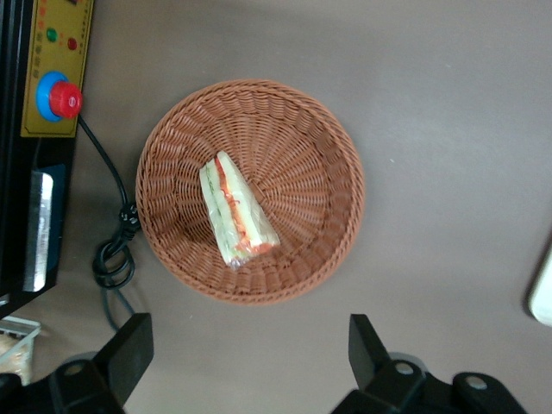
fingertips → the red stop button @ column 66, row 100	364 millimetres
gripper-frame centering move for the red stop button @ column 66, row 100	left: 229 millimetres, up: 141 millimetres
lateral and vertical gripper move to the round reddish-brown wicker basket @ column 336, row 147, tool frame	right: 86 millimetres, up: 89 millimetres
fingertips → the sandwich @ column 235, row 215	229 millimetres
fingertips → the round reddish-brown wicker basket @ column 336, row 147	297 millimetres
